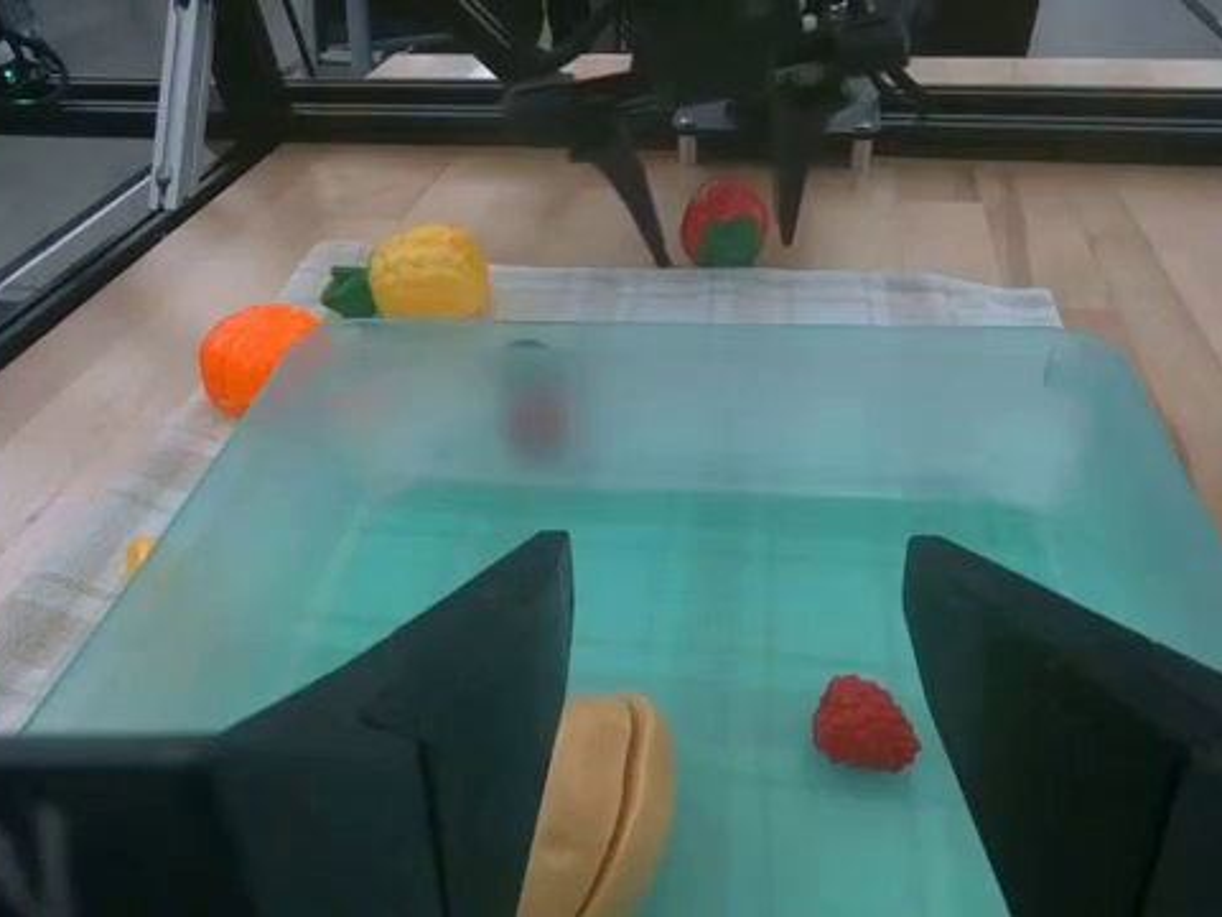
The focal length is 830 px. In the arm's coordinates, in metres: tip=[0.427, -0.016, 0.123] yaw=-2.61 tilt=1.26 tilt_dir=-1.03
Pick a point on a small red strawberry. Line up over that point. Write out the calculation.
Small red strawberry: at (864, 727)
Spot straight below the gripper: below the picture
Error right in the picture: about 0.040 m
Error up in the picture: about 0.048 m
Picture right, in the arm's axes = (cos(yaw), sin(yaw)) = (cos(-2.61), sin(-2.61)) = (-0.862, -0.507)
Picture up, in the arm's axes = (-sin(yaw), cos(yaw)) = (0.507, -0.862)
Move = error right * picture right + error up * picture up = 0.040 * (-0.862, -0.507) + 0.048 * (0.507, -0.862) = (-0.010, -0.062) m
Goal = tip + move = (0.427, -0.016) + (-0.010, -0.062) = (0.417, -0.078) m
Distance to move = sqrt((-0.010)^2 + (-0.062)^2) = 0.063 m
Lined up before the move (within 0.02 m)? 0.063 >= 0.02, so no
